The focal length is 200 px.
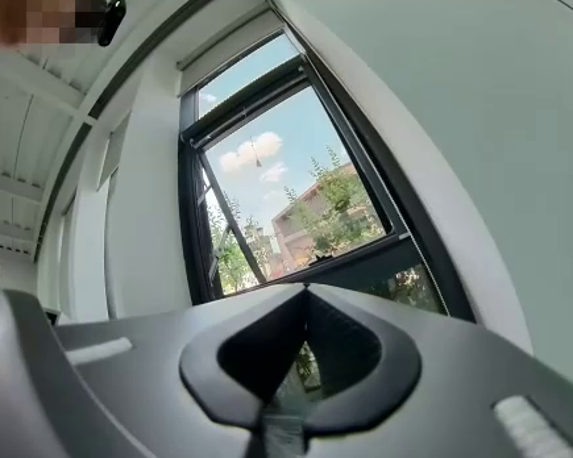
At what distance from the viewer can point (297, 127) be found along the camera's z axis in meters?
0.75

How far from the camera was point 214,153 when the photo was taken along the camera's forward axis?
930mm

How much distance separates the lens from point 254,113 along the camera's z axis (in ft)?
2.59

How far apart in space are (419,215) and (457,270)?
14.7 centimetres

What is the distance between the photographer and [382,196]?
0.47m

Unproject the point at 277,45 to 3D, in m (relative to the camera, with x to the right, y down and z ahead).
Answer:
(-0.091, -1.107, 0.904)

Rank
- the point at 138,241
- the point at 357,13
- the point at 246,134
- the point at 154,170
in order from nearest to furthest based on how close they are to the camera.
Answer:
the point at 357,13 → the point at 138,241 → the point at 154,170 → the point at 246,134

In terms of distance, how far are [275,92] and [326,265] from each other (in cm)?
70.3

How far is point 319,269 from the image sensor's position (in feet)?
1.74

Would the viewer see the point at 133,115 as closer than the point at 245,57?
Yes

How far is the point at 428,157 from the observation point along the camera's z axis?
23.7 cm

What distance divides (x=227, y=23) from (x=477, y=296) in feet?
5.27

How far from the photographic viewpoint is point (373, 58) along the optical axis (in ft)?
0.82

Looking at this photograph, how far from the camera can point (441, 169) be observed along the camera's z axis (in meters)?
0.22

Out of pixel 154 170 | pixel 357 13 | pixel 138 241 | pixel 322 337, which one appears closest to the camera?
pixel 322 337

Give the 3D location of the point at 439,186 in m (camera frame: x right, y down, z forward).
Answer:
(0.238, -0.059, 0.252)

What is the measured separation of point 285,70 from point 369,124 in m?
0.46

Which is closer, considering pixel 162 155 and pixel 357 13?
pixel 357 13

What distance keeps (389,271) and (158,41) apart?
71.05 inches

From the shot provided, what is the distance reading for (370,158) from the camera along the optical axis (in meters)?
0.48

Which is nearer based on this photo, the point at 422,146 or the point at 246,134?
the point at 422,146

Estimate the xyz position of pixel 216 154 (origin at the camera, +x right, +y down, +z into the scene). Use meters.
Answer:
(-0.354, -0.356, 0.922)

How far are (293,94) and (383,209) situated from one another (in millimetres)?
632
